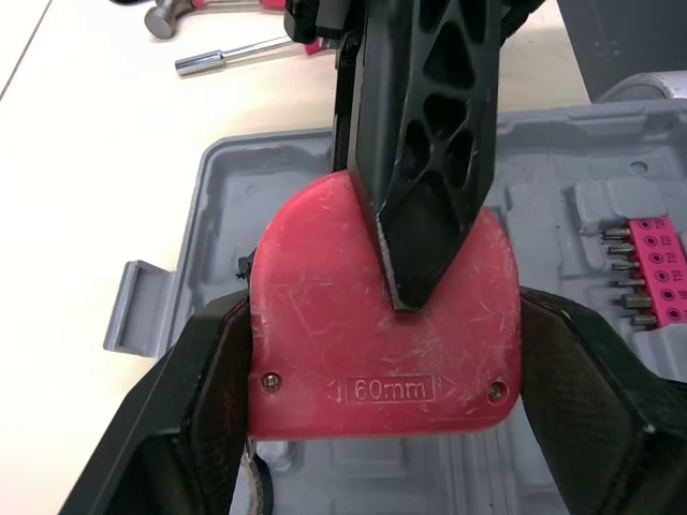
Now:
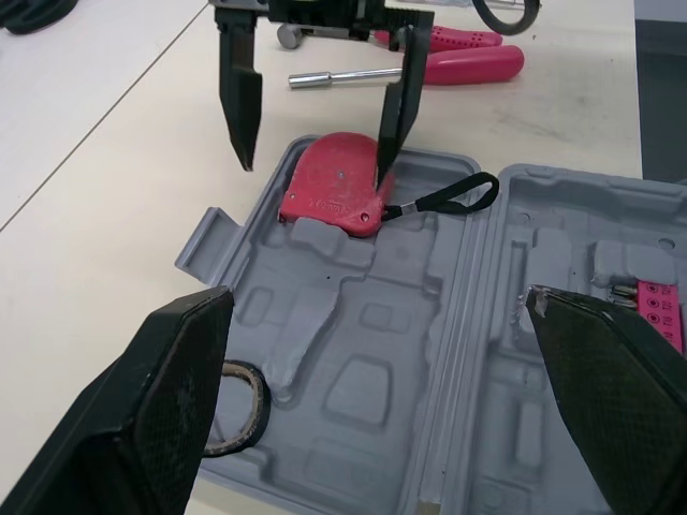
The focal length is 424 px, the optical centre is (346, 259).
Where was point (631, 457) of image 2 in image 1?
on the gripper
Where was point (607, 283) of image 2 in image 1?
[596, 230]
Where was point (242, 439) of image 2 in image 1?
out of view
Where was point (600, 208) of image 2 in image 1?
[564, 145]
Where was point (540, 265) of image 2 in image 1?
[525, 231]
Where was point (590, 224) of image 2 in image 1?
[559, 166]
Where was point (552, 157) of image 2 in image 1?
hidden
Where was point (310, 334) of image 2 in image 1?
hidden
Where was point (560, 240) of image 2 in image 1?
[536, 194]
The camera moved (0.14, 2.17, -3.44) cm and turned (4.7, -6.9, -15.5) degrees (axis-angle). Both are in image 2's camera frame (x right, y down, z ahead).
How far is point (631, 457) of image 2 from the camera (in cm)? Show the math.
Match in image 1: it moves with the camera, so can't triangulate
Estimated depth ≈ 6.6 cm
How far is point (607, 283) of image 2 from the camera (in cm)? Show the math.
Match in image 1: (596, 230)
Lens distortion: small
Without the rotation = (596, 230) rotated by (-4.7, 6.9, 15.5) degrees = (665, 345)
Parallax in y = 345 − 283 = 62 px
Pixels from centre = 345 − 259 = 86 px
Depth = (focal length × move down − pixels from centre × move ahead) / parallax = (424 × 2.17 − 86 × (-3.44)) / 62 = (920.08 − (-295.84)) / 62 = 1215.92 / 62 = 19.6 cm
